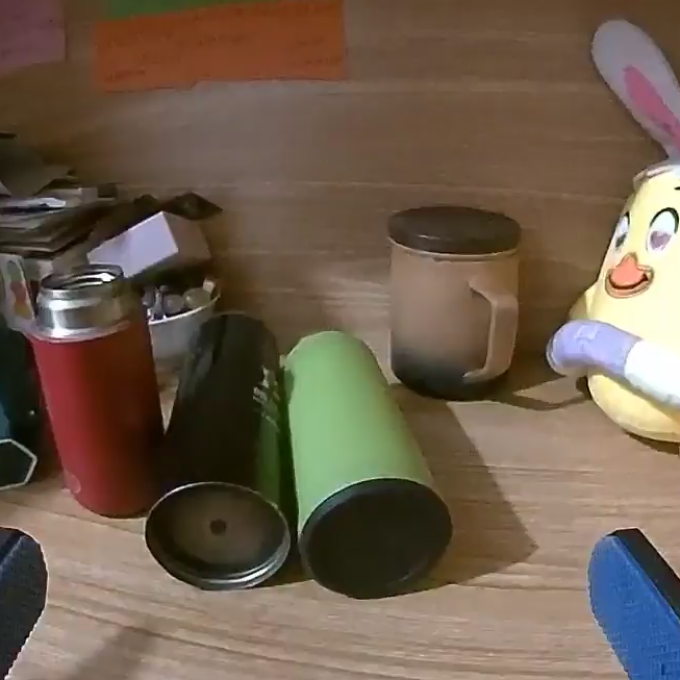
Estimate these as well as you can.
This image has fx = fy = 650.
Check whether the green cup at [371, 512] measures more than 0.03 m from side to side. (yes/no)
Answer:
Yes
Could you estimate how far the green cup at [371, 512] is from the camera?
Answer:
0.261 m
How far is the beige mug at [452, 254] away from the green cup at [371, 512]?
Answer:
0.194 m
